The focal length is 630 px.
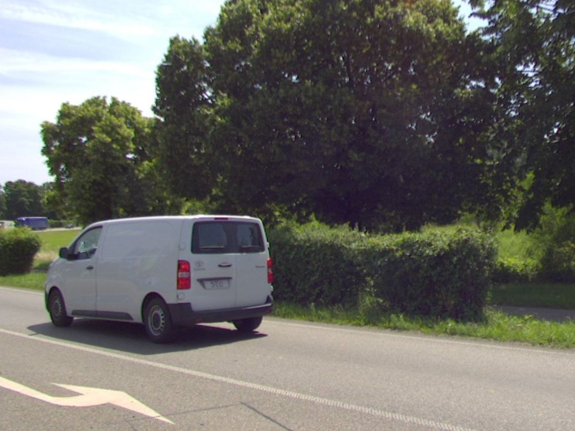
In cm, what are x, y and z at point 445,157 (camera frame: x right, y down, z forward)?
(505, -181, 1977)

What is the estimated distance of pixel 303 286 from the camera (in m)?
9.75

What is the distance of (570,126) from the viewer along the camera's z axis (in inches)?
596

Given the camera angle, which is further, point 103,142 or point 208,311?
point 103,142

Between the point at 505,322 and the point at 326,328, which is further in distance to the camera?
the point at 326,328

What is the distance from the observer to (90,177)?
31.9 meters

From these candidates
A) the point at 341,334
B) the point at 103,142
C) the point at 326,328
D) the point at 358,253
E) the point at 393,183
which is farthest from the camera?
the point at 103,142

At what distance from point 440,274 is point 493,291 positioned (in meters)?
0.95

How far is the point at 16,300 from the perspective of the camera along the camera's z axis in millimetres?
18762

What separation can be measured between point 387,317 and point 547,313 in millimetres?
3736

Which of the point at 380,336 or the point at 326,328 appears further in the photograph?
the point at 326,328

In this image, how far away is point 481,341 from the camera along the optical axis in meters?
9.20

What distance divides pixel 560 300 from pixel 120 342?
31.4ft

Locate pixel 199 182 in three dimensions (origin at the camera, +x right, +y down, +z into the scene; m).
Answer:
(-2.49, -0.92, 18.70)

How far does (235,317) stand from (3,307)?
993 cm

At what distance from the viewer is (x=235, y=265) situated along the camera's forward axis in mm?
8722

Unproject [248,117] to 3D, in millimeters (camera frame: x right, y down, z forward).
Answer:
(-988, -2571, 17330)

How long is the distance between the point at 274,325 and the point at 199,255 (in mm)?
1446

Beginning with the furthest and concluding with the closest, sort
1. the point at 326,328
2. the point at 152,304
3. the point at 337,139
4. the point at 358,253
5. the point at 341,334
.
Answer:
the point at 337,139, the point at 358,253, the point at 326,328, the point at 341,334, the point at 152,304

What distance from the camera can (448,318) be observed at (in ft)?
35.2

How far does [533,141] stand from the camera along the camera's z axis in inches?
622

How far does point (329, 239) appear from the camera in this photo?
42.4ft

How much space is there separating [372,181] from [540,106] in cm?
586
